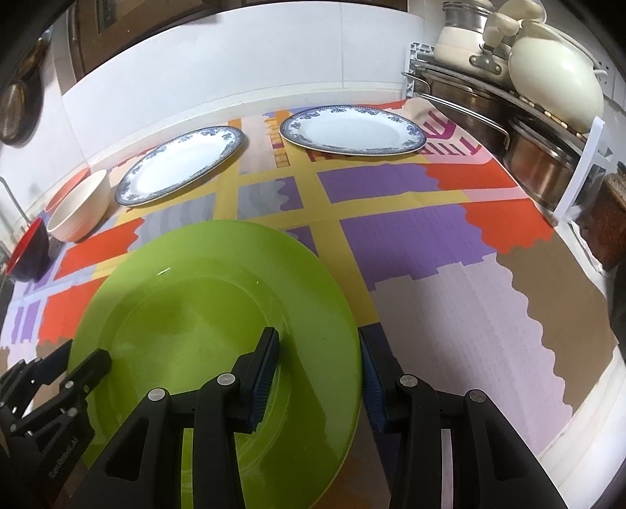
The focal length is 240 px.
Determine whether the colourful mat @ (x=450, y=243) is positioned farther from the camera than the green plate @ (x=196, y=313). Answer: Yes.
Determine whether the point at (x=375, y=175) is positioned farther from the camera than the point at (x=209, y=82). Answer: No.
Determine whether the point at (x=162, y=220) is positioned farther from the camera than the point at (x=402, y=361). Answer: Yes.
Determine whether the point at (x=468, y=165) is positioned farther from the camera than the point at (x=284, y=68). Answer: No.
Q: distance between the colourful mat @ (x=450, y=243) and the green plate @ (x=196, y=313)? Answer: Around 7.9 inches.
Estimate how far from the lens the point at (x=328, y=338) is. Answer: Around 4.2 inches.
